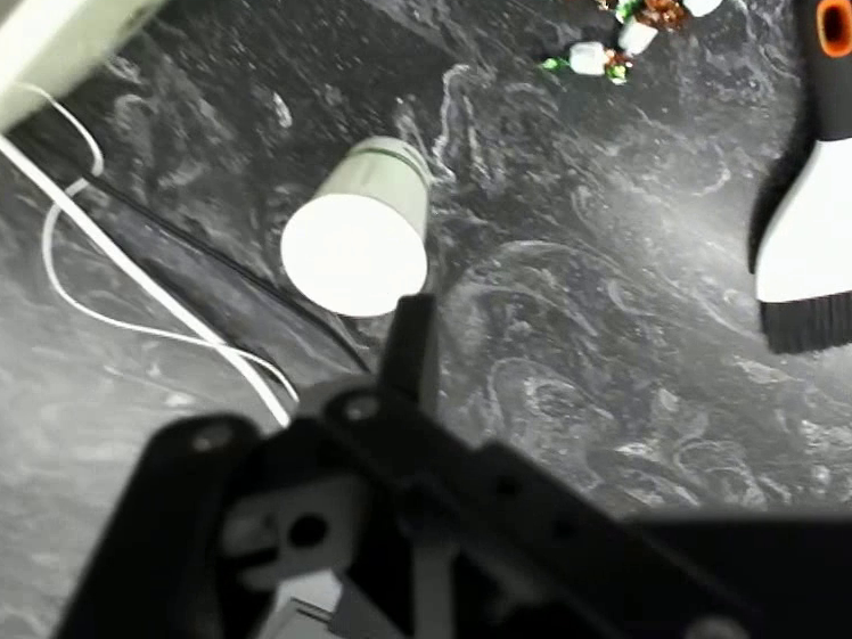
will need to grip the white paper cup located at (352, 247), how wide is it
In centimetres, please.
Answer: Maybe 8.2 centimetres.
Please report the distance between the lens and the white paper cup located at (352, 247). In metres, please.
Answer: Estimated at 0.502 metres.
